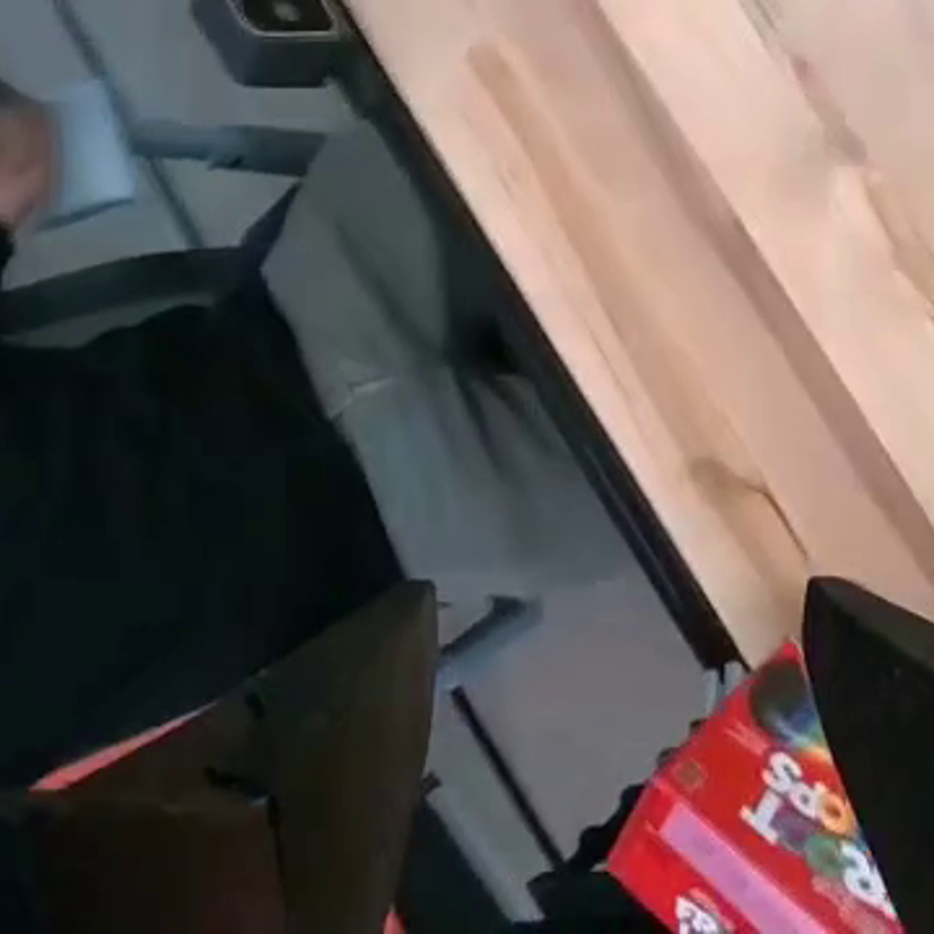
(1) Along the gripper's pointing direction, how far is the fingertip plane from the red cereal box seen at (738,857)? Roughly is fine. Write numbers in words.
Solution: five centimetres
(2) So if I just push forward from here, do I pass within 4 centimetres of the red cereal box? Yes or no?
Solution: no
